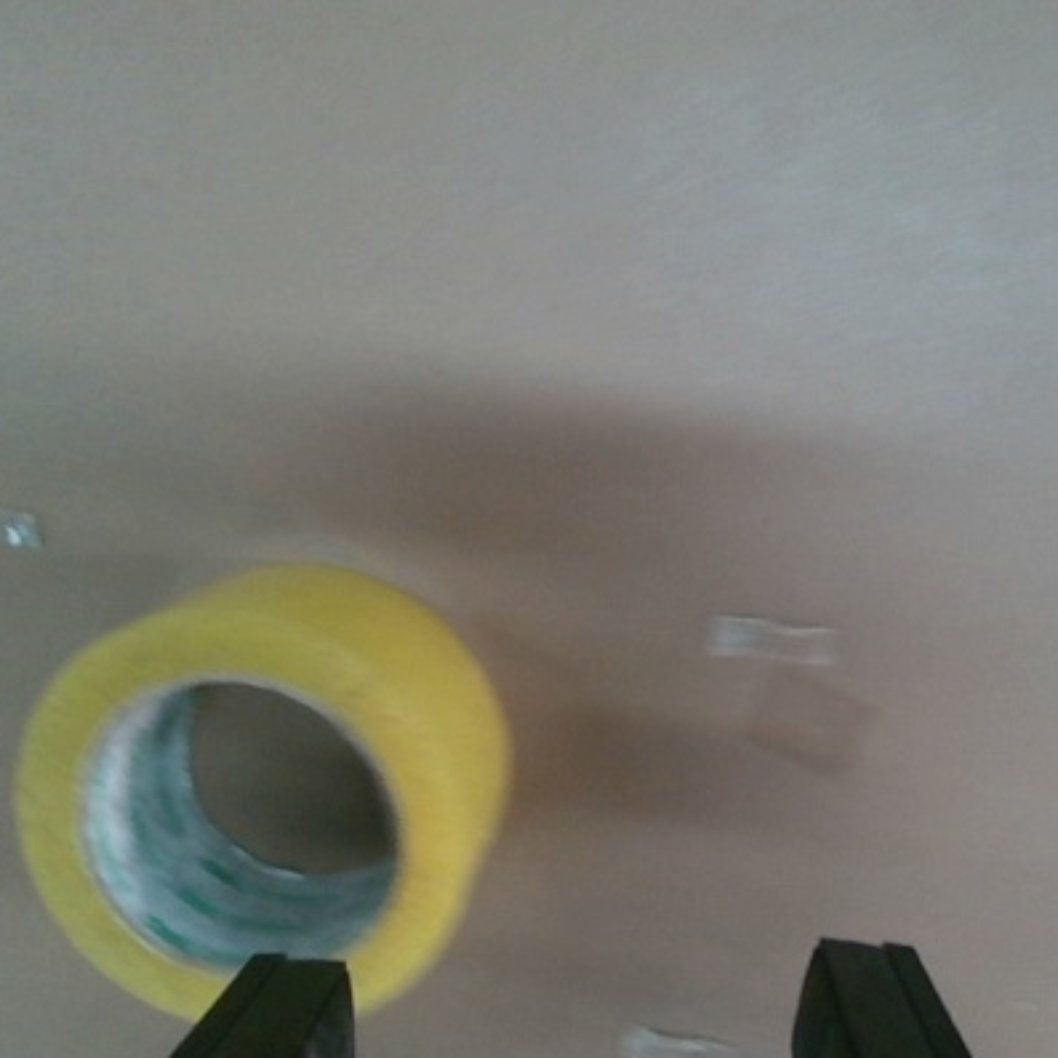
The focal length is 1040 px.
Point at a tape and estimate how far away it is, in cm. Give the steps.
Location: (166, 904)
Opposite edges: (16, 798), (506, 783)
Apparent size = √((506 − 16)² + (798 − 783)²) = 490 px
True size ≈ 11.5 cm
Depth = focal length × true size / apparent size = 1040 × 11.5 / 490 = 24.4 cm
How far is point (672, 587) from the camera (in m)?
0.27
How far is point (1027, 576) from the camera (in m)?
0.26
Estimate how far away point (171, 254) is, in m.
0.25
